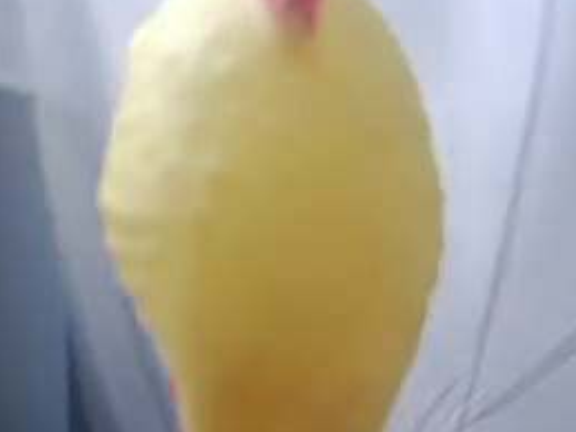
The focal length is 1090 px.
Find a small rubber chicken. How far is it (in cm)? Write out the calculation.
Location: (272, 201)
Edges: (158, 341), (427, 303)
Size in the image = sqrt((427 - 158)**2 + (341 - 303)**2) = 272 px
Physical size ~ 2.6 cm
Distance from the camera = focal length * physical size / size in the image = 1090 * 2.6 / 272 = 10.4 cm
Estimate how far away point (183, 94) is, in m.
0.098
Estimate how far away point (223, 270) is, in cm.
9.5
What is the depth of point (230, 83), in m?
0.097
